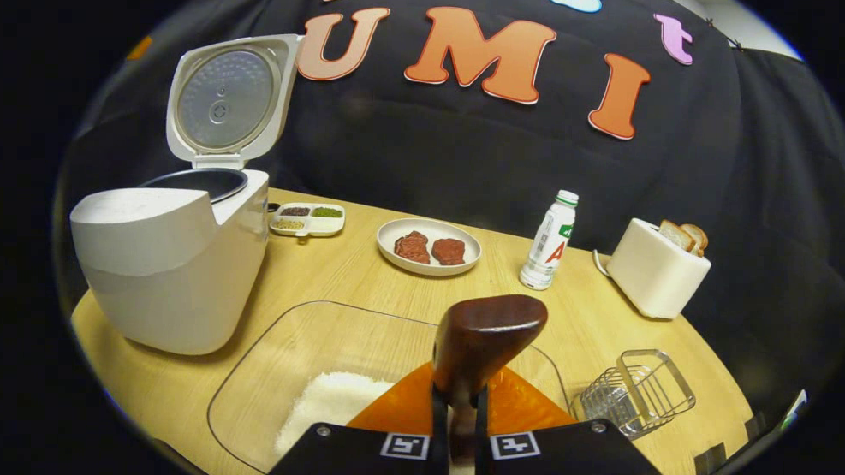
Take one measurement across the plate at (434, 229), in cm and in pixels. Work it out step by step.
Actual span ≈ 20.8 cm
Edge pixels: (377, 236), (478, 258)
Span in pixels = √((478 − 377)² + (258 − 236)²) = 103 px
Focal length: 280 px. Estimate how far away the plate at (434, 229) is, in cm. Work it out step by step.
Depth = focal length × actual span ÷ span in pixels = 280 × 20.8 ÷ 103 = 56.5 cm
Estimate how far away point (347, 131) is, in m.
0.710
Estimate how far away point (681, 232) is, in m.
0.420
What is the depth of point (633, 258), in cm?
51.6
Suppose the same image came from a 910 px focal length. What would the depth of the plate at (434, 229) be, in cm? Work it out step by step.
Depth = focal length × actual span ÷ span in pixels = 910 × 20.8 ÷ 103 = 183.8 cm
